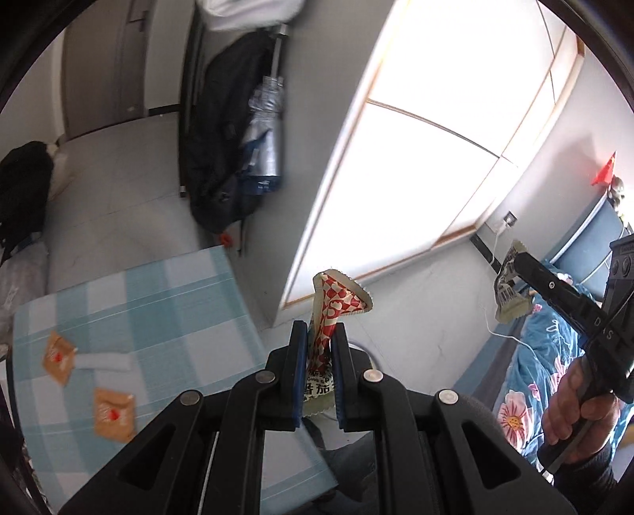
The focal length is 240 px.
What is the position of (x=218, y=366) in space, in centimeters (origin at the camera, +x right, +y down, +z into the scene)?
(-12.0, 11.8, 26.8)

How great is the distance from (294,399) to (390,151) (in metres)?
0.426

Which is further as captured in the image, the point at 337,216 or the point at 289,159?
the point at 337,216

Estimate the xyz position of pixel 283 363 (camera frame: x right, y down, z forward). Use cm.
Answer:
(-1.3, 3.6, 9.0)

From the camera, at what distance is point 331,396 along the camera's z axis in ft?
0.354

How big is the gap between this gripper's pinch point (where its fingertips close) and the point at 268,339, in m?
0.654

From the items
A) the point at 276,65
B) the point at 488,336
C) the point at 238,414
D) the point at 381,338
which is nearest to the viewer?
the point at 238,414

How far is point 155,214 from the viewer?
90.8cm

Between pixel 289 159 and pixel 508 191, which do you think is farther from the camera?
pixel 508 191

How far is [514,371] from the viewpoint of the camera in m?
0.467

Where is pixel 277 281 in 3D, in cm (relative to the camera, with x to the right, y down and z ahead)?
(-9.8, 2.9, 61.7)

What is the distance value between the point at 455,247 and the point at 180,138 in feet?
5.357

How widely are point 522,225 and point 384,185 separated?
4.760 ft

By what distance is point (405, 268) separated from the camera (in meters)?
1.127

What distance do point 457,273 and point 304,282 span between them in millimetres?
1057

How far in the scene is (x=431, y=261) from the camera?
123.3 centimetres

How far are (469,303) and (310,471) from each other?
4.048 feet

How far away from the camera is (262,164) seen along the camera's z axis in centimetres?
39.4

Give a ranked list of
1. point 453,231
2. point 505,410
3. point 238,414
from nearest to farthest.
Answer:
1. point 238,414
2. point 505,410
3. point 453,231

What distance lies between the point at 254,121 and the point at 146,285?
318mm

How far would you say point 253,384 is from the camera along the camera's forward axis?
0.243 ft

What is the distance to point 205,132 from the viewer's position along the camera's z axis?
35.6cm

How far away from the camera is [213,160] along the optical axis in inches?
16.09

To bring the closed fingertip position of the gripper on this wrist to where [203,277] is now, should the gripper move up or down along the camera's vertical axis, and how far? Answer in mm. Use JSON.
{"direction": "up", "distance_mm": 25}

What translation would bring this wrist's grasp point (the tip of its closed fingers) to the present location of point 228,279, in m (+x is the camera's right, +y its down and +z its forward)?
(-0.128, -0.022, 0.213)

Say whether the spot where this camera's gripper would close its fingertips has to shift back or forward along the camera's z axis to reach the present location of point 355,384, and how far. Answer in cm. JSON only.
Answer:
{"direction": "back", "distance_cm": 5.3}

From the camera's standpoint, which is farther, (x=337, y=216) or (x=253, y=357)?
(x=337, y=216)
